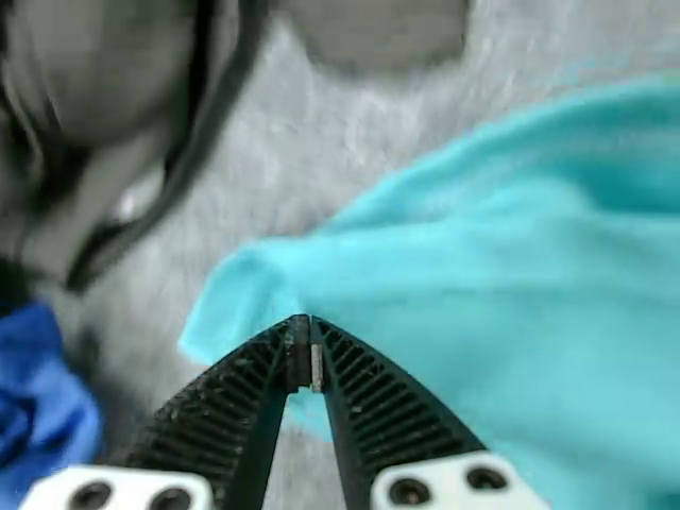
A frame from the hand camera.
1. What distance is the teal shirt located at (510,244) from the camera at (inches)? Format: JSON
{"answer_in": 5.1}
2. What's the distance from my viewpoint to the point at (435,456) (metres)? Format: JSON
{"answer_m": 0.082}
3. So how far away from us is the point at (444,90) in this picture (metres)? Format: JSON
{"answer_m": 0.128}
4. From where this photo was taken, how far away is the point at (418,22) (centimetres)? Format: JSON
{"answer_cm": 12.4}
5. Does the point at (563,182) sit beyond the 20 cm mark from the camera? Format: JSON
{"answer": false}
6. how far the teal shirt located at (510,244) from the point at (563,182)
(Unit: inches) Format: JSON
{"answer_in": 0.8}
